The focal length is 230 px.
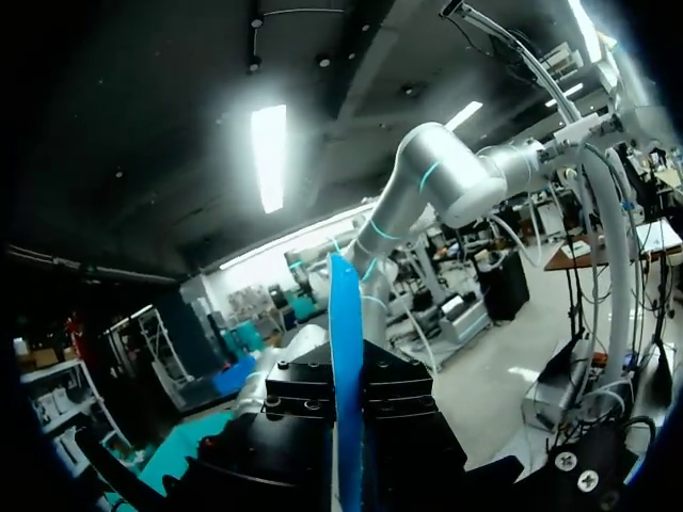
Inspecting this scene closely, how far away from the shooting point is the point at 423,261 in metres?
2.004

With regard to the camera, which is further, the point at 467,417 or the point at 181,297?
the point at 181,297

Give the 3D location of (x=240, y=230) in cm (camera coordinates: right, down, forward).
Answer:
(-251.8, -74.7, 481.1)

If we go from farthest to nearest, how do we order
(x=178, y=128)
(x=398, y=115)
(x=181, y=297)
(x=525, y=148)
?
(x=398, y=115) → (x=178, y=128) → (x=181, y=297) → (x=525, y=148)

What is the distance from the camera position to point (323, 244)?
1.356 metres

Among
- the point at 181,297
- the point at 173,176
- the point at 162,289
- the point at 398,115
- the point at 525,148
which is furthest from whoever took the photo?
the point at 162,289

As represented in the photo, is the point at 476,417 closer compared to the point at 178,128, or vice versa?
the point at 476,417

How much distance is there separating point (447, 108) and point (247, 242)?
4977 millimetres

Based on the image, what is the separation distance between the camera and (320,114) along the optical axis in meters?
2.411

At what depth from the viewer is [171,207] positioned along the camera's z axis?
9.102ft

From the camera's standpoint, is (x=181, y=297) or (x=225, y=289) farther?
(x=225, y=289)

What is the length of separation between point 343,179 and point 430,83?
276.5 cm

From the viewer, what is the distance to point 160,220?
9.445 feet

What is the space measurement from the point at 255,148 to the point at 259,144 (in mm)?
65

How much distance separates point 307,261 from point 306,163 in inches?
104.53

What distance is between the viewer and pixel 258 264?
4959 mm

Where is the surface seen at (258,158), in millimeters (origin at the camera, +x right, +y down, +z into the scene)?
(-917, -1068, 1999)

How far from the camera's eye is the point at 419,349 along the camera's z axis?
1951 millimetres

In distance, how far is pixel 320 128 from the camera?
8.774ft

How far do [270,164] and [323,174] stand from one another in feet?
6.619

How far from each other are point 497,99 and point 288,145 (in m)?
4.119

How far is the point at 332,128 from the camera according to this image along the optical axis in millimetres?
2718

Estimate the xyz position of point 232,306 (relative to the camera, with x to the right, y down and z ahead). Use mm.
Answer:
(-2725, 1024, 4718)
